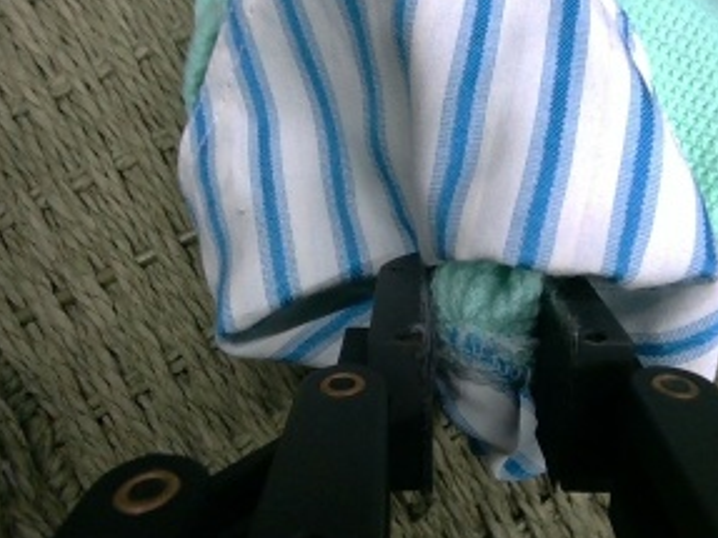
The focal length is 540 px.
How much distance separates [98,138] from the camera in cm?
14.8

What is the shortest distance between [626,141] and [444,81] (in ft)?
0.09

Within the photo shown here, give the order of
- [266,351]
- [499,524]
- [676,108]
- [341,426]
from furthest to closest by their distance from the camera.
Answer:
[499,524] > [266,351] > [676,108] > [341,426]

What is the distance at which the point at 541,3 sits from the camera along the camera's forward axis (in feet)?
0.25

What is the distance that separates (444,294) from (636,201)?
3.3 centimetres

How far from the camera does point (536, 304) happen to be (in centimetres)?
8.6

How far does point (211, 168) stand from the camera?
0.10 metres

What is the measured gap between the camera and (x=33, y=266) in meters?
0.15

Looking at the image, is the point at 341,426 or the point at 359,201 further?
the point at 359,201

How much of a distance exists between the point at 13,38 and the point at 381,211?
118 mm

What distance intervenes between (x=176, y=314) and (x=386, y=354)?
0.08m

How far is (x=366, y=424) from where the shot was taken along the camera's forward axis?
6.3cm

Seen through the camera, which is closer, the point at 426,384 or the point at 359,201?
the point at 426,384

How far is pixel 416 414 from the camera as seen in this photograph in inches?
2.96

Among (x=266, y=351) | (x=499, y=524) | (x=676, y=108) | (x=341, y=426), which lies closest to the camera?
(x=341, y=426)

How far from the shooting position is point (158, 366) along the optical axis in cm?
14.1

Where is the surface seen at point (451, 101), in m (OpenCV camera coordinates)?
(0.014, -0.025, 0.080)

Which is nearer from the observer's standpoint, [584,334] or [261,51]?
[584,334]

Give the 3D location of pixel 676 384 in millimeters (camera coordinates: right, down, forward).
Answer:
(42, 15, 68)

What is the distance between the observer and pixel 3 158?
14.9 cm

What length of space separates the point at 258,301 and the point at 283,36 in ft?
0.15

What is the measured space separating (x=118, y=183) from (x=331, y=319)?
0.243ft

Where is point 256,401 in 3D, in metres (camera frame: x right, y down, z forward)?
(-0.025, 0.033, 0.140)
